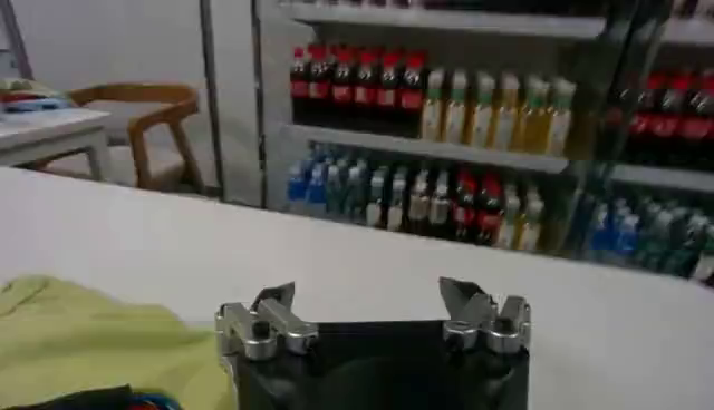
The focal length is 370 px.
The estimated depth of the spot at pixel column 244, row 88 from the camera is 184cm.
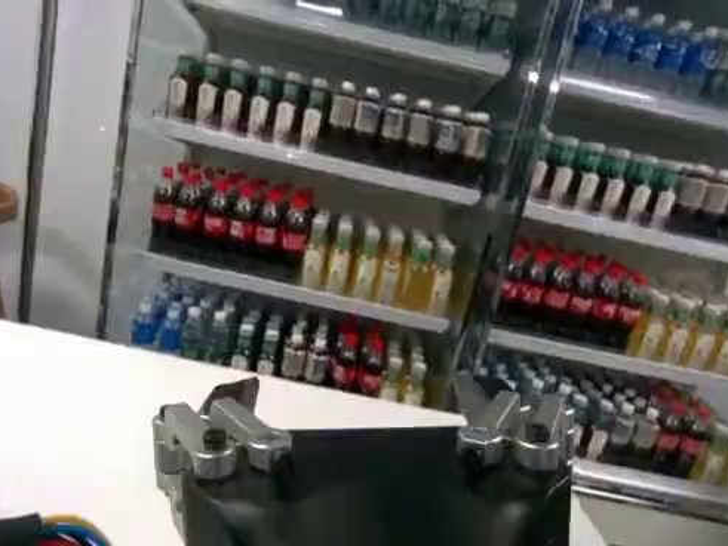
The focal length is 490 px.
The estimated depth of the spot at pixel column 571, row 132 from the camera is 152cm.
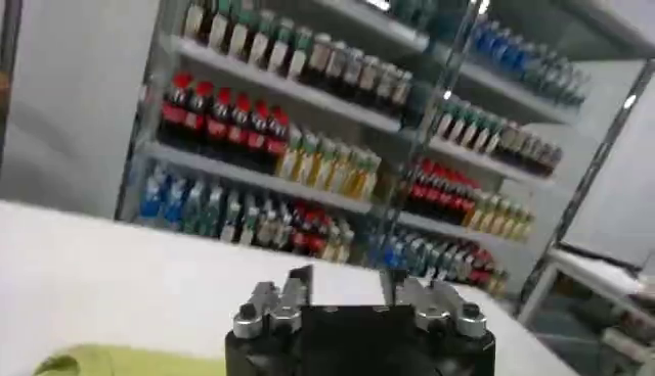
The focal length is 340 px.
The estimated depth of the spot at pixel column 29, row 303 from the camera is 32cm.
